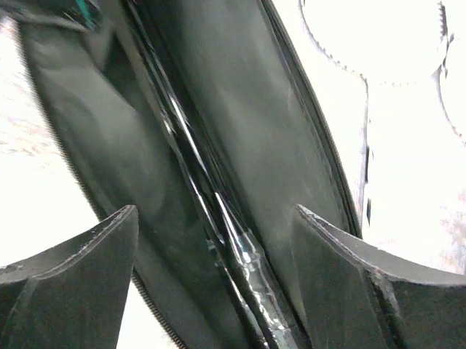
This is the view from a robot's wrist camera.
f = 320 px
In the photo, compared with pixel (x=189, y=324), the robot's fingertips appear higher.
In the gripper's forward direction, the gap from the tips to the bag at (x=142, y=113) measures 0.086 metres.
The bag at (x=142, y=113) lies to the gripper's left.
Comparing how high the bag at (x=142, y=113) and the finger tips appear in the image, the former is higher.
